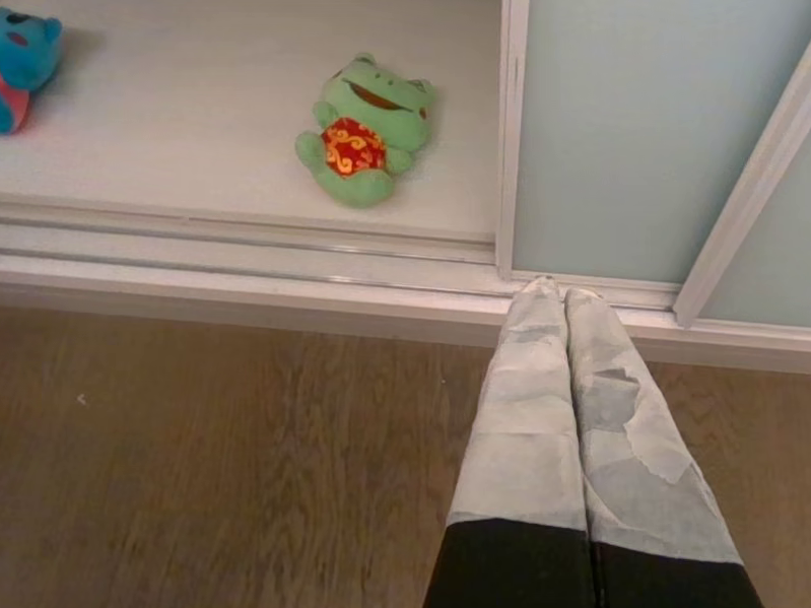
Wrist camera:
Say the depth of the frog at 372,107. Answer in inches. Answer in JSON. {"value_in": 28.3}
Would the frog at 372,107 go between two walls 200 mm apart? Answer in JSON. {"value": true}
